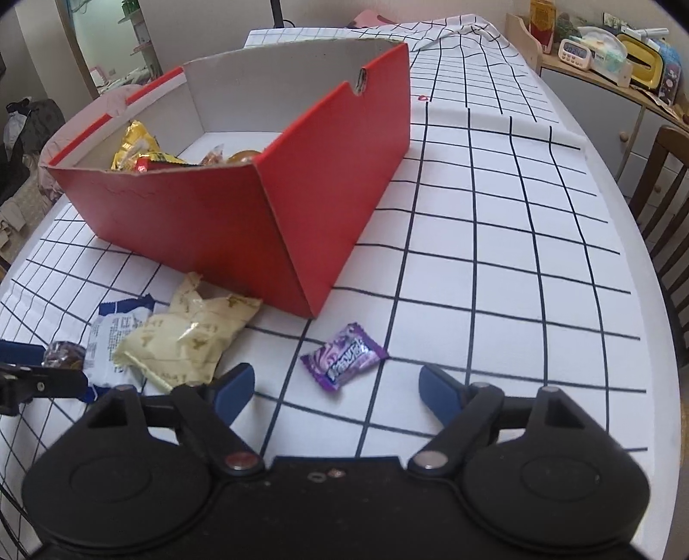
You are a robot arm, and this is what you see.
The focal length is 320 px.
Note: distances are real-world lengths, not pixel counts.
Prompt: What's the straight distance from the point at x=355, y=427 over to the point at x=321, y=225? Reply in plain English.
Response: The Euclidean distance from the point at x=355, y=427 to the point at x=321, y=225 measures 10.5 centimetres.

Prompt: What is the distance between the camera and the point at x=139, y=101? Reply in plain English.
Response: The distance from the camera to the point at x=139, y=101 is 26.2 centimetres.

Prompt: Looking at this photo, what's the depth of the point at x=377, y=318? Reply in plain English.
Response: The point at x=377, y=318 has a depth from the camera of 18.7 centimetres.

